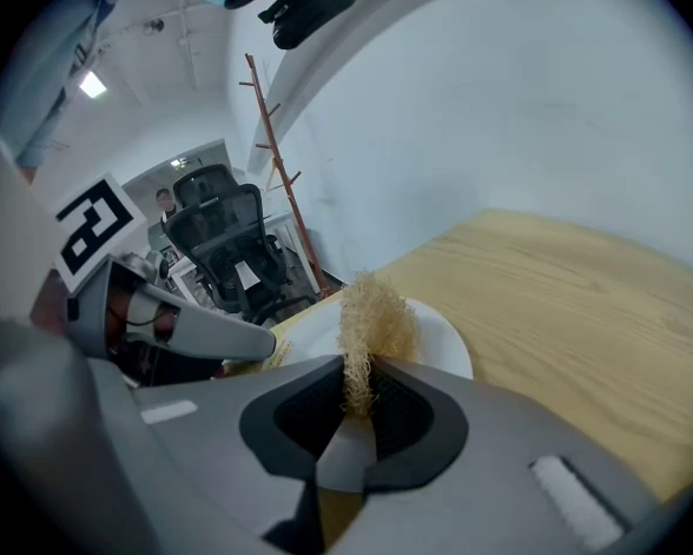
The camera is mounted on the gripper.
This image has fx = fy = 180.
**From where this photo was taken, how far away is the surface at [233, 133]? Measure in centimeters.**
195 cm

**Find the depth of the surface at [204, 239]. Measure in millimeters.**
762 mm

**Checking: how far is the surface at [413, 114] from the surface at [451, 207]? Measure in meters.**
0.29 m

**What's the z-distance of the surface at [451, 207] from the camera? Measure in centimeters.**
43 cm

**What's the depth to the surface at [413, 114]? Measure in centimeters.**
36 cm

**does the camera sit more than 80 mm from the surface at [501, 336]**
Yes

